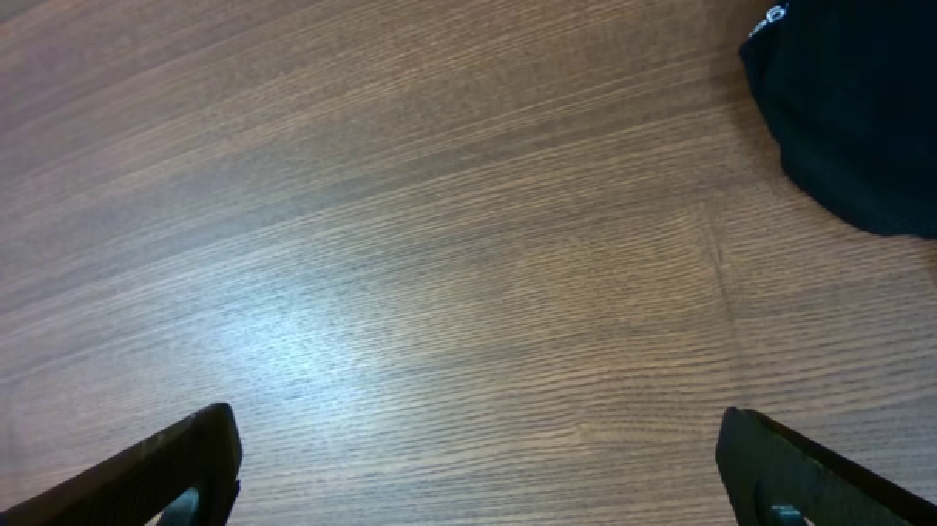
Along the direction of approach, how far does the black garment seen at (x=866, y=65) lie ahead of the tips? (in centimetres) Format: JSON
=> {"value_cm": 14.2}
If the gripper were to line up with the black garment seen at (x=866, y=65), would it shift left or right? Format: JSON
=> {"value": "right"}
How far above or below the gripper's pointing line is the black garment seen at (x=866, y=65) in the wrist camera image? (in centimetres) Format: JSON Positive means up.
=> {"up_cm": 5.5}
